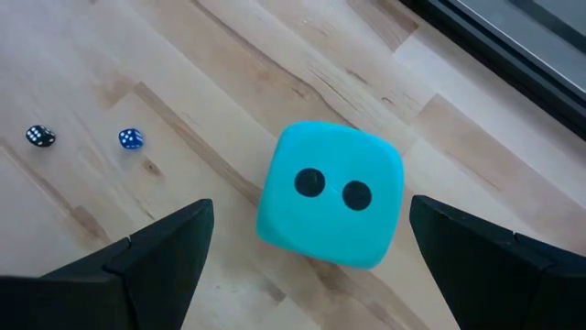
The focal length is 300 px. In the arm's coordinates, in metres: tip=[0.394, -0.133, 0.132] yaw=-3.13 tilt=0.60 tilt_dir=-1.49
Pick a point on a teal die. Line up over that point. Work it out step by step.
Teal die: at (330, 194)
Where the gripper would land: (315, 222)
Error right in the image ≈ 0.009 m
Error up in the image ≈ 0.015 m
Image right, in the arm's axes = (cos(yaw), sin(yaw)) = (cos(-3.13), sin(-3.13)) = (-1.000, -0.012)
Image up, in the arm's axes = (-sin(yaw), cos(yaw)) = (0.012, -1.000)
Move = error right × image right + error up × image up = 0.009 × (-1.000, -0.012) + 0.015 × (0.012, -1.000) = (-0.009, -0.015) m
Target = tip + move = (0.394, -0.133) + (-0.009, -0.015) = (0.385, -0.148) m
Length of the move = √((-0.009)² + (-0.015)²) = 0.017 m
Lined up already (within 0.02 m)? 0.017 < 0.02, so yes
